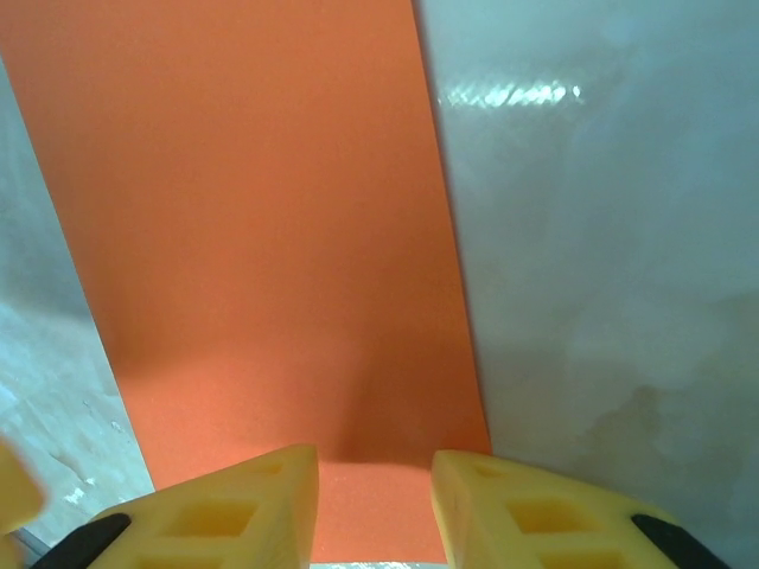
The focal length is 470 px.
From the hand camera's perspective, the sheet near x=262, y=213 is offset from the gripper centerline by five centimetres up.
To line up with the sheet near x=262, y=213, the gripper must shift left.
